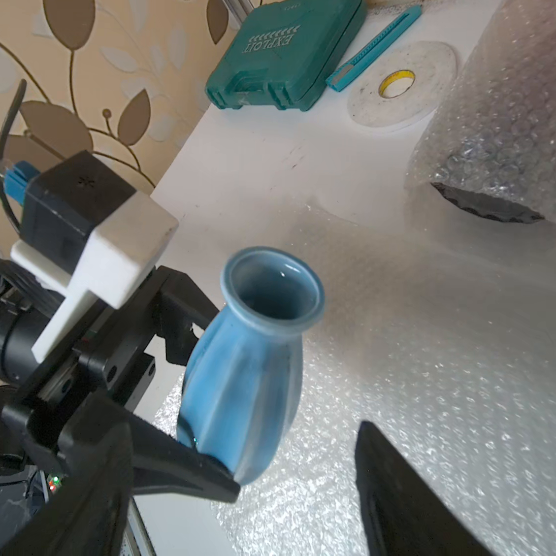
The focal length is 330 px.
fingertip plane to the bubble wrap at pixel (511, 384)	10.5 centimetres
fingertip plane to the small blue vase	3.2 centimetres
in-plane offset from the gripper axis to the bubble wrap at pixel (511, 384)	right: 18.8 centimetres and down: 8.8 centimetres
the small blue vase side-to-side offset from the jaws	right: 0.3 centimetres
